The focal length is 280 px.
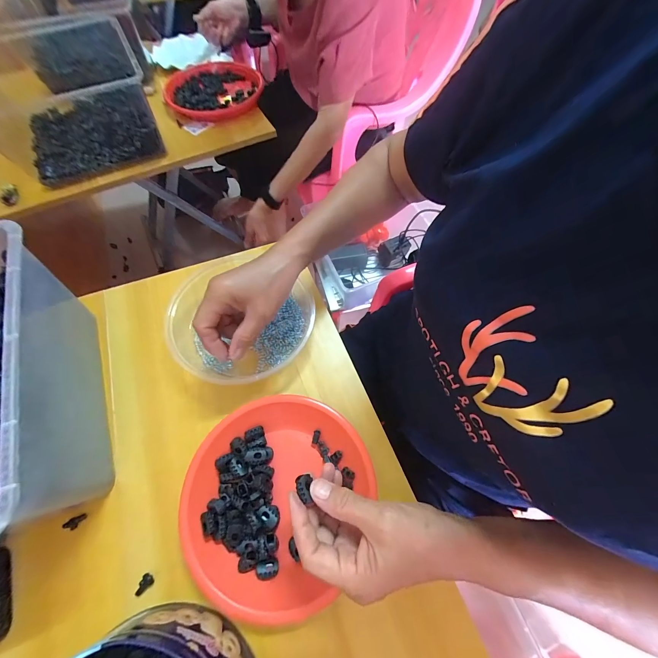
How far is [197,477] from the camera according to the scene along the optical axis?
11.84 inches

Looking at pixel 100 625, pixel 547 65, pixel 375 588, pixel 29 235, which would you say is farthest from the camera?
pixel 29 235

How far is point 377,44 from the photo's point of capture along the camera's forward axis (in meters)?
0.590

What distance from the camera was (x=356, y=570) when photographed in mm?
203

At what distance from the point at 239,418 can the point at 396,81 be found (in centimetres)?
90.0

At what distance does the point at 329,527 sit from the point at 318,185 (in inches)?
30.59

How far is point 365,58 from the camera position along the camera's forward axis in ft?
1.930

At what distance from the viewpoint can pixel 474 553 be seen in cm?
21.4

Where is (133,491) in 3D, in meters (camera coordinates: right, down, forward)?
(-0.216, 0.179, 0.312)

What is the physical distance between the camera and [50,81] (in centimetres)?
69.5

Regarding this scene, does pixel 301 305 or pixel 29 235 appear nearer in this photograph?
pixel 301 305

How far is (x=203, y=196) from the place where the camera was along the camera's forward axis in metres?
1.130

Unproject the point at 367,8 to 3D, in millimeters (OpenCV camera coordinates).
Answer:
(66, -557, 492)

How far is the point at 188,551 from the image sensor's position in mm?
270

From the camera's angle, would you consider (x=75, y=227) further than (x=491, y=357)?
Yes

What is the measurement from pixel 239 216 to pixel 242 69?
525 mm

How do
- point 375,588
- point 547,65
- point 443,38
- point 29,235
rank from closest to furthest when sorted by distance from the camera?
point 547,65
point 375,588
point 443,38
point 29,235

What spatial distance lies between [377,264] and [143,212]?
104.0 centimetres

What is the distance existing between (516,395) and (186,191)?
4.105ft

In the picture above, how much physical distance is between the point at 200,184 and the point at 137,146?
1.719ft

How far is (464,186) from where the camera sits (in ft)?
0.640

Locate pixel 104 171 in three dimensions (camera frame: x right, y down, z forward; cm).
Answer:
(-46.9, -32.8, 58.9)

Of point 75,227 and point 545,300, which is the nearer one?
point 545,300
